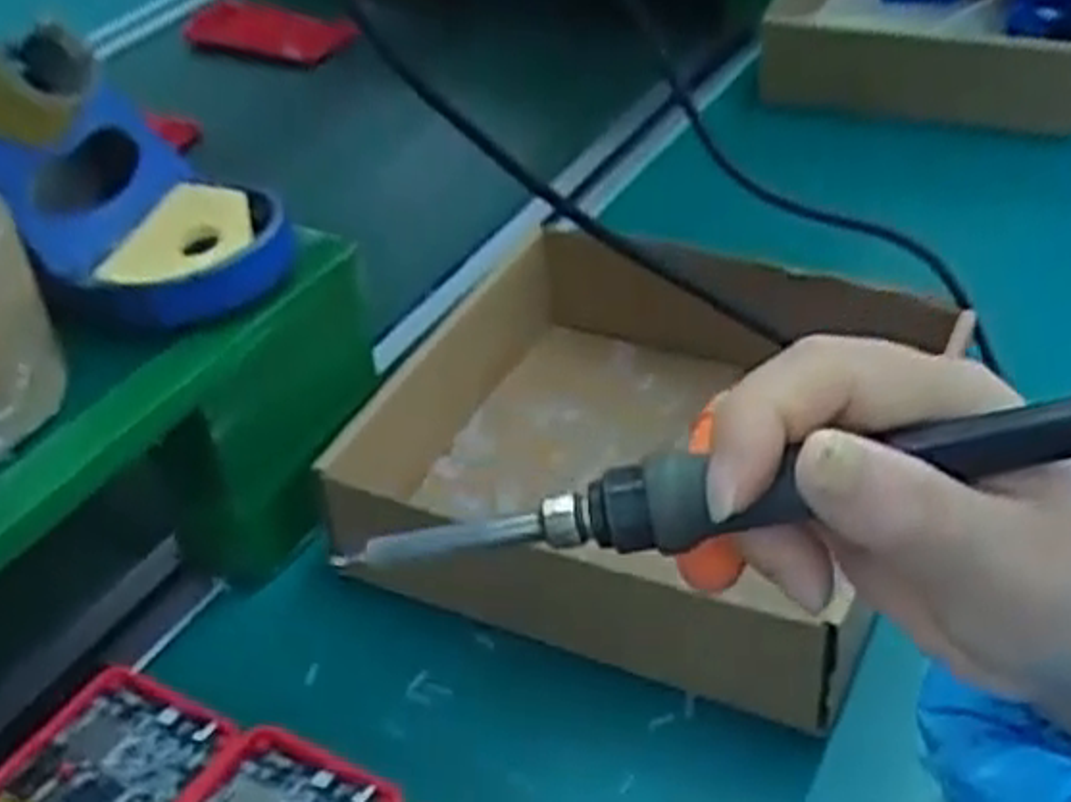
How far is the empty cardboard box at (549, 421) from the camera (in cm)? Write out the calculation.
Opposite edges: (326, 449), (869, 635)
Real size ≈ 23.2 cm
Apparent size = √((869 - 326)² + (635 - 449)²) = 574 px
Focal length ≈ 1290 px
Depth = focal length × real size / apparent size = 1290 × 23.2 / 574 = 52.1 cm
